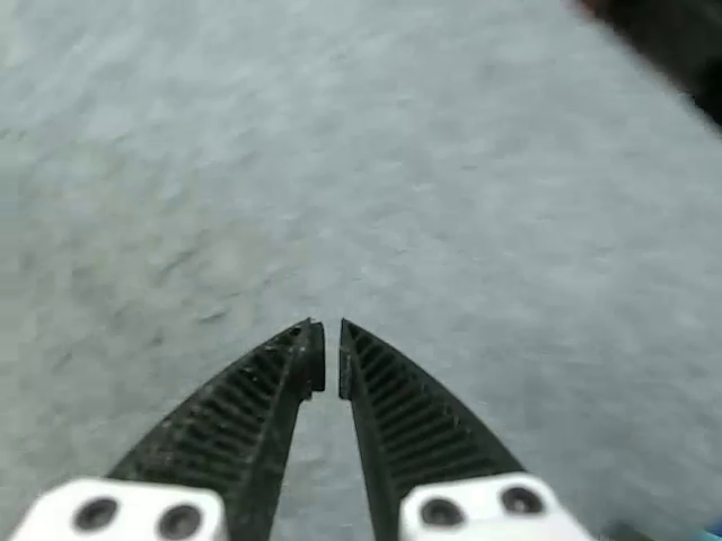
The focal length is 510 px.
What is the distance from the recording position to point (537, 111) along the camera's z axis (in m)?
0.306

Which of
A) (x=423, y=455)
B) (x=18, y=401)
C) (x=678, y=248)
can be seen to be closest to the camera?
(x=423, y=455)

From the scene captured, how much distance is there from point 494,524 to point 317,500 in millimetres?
208

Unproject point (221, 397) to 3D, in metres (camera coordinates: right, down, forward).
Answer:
(-0.027, 0.027, 0.103)

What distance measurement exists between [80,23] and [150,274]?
0.154 metres

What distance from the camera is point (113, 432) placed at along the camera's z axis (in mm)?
256

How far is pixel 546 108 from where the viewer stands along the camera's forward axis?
0.307m

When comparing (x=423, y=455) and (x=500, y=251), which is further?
(x=500, y=251)

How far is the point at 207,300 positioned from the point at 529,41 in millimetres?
244

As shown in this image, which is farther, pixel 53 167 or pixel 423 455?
pixel 53 167

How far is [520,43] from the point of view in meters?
0.311

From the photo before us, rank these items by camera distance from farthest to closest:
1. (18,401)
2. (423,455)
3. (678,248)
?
(678,248) → (18,401) → (423,455)

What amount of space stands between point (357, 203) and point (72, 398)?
0.580 ft

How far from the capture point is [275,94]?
11.52 inches

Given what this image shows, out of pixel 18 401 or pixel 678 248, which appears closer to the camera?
pixel 18 401

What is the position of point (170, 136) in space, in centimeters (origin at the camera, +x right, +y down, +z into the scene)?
(-10.1, -7.0, 28.3)

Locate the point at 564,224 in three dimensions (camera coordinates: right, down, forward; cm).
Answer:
(12.2, -2.3, 29.7)

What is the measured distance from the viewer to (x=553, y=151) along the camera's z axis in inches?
11.93

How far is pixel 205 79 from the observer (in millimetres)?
291

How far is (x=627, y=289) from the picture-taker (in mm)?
295

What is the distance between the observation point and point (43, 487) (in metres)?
0.249

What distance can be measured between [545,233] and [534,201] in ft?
0.066

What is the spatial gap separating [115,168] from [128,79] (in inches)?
2.08
